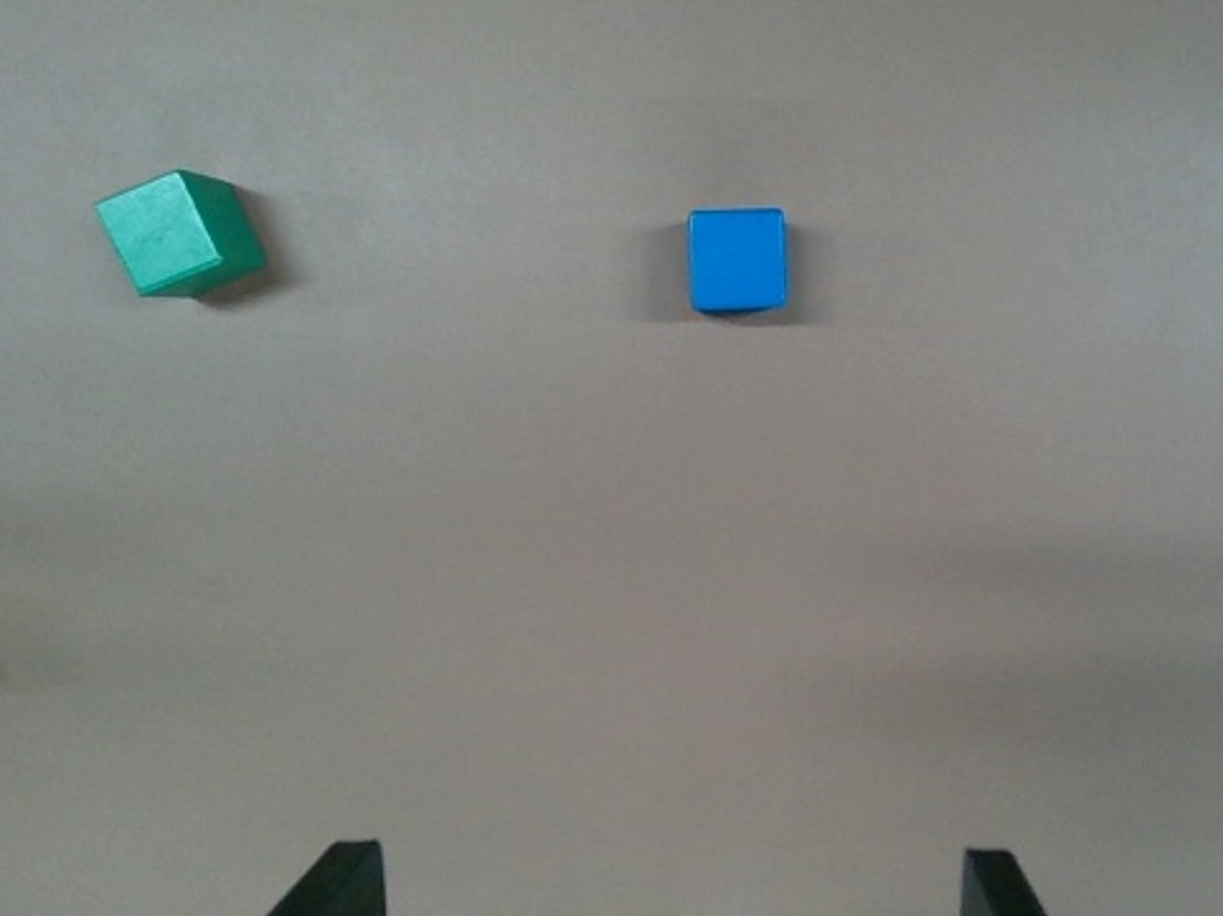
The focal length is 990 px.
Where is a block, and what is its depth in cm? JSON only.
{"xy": [181, 237], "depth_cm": 49.0}
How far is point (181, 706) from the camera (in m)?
0.59
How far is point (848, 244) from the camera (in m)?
0.55
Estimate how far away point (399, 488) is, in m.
0.57
